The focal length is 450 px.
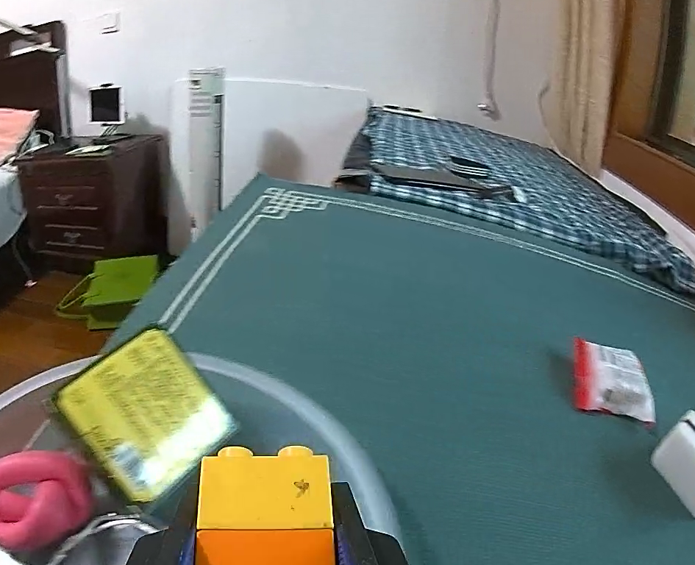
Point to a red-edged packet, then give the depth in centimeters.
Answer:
(612,374), 28.2 centimeters

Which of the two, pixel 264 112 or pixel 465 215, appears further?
pixel 264 112

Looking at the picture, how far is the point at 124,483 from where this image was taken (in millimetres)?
152

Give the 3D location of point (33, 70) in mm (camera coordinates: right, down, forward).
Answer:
(-1365, -1097, 1589)

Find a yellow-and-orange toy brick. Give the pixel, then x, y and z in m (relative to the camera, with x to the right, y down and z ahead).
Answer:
(265,542), at (-0.017, 0.056, 0.085)

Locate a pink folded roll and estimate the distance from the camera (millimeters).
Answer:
(31,499), 141 millimeters

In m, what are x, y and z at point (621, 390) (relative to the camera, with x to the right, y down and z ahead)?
(0.200, 0.064, 0.276)

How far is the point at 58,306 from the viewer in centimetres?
142.9

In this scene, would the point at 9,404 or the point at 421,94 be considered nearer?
the point at 9,404

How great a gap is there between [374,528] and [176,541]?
0.10m

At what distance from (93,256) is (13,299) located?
0.39 m

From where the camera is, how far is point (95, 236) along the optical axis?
157.0 cm

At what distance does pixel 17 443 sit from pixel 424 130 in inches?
47.16

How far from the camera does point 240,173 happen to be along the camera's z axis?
1.77 meters

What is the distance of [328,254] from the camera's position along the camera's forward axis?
41.3cm

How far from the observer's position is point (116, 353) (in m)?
0.17

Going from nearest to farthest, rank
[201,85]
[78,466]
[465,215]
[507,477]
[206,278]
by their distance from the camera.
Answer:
[78,466] → [507,477] → [206,278] → [465,215] → [201,85]

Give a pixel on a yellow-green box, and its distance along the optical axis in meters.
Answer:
(145,415), 0.170 meters

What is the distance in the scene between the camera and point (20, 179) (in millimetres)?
1471

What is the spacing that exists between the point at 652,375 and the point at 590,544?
21.3cm

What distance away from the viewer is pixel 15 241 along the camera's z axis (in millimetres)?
1560

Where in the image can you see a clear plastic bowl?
(334, 428)
